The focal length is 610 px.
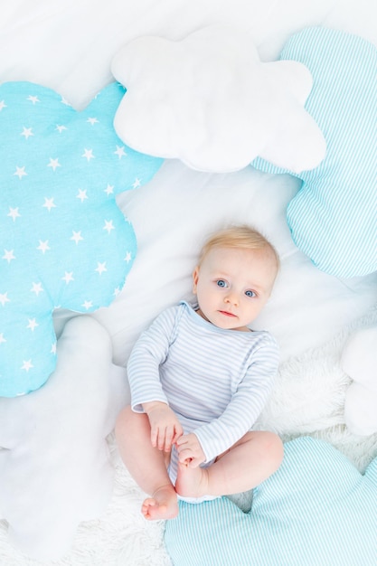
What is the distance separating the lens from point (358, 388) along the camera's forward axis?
1348mm

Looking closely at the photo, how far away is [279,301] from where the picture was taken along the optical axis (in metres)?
1.38

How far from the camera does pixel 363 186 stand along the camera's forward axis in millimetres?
1218

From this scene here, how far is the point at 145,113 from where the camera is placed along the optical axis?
1.11 meters

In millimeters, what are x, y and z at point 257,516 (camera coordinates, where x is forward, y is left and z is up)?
(1285, -145, -493)

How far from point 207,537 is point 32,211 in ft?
2.45

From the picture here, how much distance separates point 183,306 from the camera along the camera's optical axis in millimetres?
1327

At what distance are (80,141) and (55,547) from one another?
2.63 feet

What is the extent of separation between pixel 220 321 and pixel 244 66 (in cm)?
50

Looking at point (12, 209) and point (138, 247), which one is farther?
point (138, 247)

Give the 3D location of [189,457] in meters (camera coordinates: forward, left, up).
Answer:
(1.12, 0.00, -0.32)

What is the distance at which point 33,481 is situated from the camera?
1.20m

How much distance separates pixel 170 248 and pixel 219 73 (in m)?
0.38

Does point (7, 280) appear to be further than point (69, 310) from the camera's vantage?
No

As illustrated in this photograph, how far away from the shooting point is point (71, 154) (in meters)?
1.13

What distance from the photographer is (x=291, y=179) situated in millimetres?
1351

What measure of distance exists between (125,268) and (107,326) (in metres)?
0.18

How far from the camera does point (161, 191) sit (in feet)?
4.28

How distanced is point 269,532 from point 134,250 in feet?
2.12

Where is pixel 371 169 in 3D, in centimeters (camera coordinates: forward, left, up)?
(121, -36, 23)
